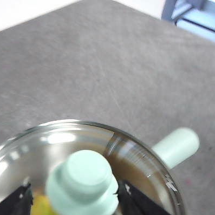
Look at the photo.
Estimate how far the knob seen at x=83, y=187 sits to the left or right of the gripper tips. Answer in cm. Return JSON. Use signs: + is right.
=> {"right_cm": 0.3}
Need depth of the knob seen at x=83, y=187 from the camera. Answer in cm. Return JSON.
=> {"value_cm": 14.4}
